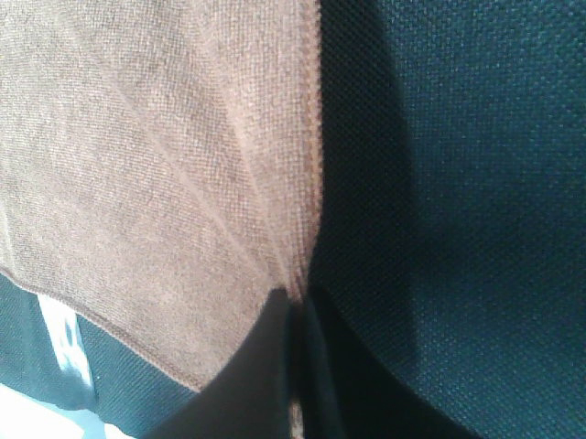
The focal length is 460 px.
Depth estimate for the surface at column 190, row 240, please. In centimetres, please. 16.2 centimetres
whats closer to the camera the surface at column 351, row 288 or the surface at column 563, row 297 the surface at column 563, row 297
How far is the surface at column 552, row 321 from me, looking through this camera in centimetres? 11.8 centimetres
Any idea how far the surface at column 190, row 240 is from the surface at column 552, row 321 in centimetres? 11.3 centimetres
Identify whichever of the surface at column 464, row 412 and the surface at column 119, row 425 lies farther from the camera. the surface at column 119, row 425
